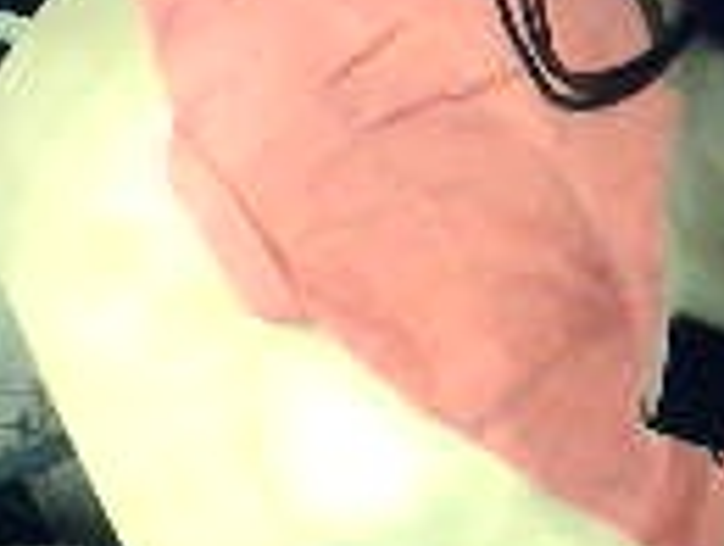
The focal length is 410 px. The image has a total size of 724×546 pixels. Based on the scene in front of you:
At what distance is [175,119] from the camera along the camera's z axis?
29.2cm

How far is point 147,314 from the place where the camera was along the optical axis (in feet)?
1.054

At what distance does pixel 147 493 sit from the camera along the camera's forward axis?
1.010 feet

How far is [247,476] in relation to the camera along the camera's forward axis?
288 mm

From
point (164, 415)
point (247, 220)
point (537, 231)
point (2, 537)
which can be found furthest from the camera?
point (2, 537)

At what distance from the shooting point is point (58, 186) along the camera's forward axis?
0.360 m

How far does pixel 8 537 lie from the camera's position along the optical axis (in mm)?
1004

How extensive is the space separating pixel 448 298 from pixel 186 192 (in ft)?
0.598

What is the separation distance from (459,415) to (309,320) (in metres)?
0.106

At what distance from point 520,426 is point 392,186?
13.3 cm

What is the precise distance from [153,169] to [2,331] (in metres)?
1.704

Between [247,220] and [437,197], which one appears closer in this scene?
[437,197]

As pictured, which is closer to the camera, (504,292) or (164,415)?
(504,292)

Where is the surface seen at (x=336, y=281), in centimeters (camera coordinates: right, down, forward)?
(-1.4, 0.5, 25.4)

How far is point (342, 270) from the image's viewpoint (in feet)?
0.830

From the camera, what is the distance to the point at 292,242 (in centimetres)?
26.3

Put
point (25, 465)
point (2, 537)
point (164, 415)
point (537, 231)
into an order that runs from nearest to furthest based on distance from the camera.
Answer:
point (537, 231), point (164, 415), point (25, 465), point (2, 537)

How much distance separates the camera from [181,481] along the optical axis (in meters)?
0.302

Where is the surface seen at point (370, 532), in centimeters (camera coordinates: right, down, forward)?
(1.7, 17.4, 26.3)

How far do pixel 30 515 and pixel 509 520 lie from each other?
1927 millimetres

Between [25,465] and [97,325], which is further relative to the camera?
[25,465]

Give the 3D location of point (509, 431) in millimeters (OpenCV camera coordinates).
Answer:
(81, 74, 217)

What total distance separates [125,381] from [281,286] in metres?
0.183
